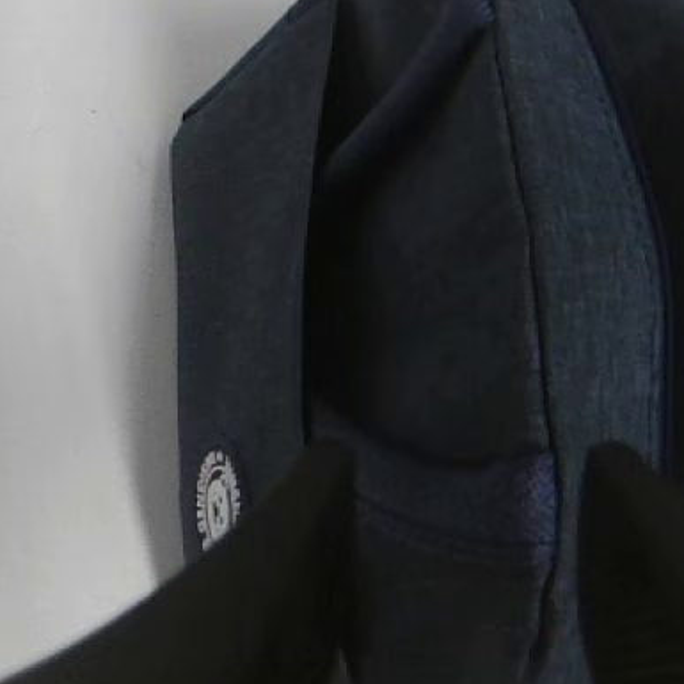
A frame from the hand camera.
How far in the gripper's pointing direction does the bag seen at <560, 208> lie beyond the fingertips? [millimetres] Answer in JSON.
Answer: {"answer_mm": 66}
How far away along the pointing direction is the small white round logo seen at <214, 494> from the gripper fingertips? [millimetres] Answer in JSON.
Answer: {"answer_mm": 110}
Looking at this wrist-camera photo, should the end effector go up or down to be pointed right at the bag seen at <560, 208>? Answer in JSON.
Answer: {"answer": "up"}
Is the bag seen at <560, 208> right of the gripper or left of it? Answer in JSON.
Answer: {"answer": "right"}
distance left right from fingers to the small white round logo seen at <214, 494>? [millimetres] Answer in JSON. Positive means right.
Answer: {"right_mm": -72}
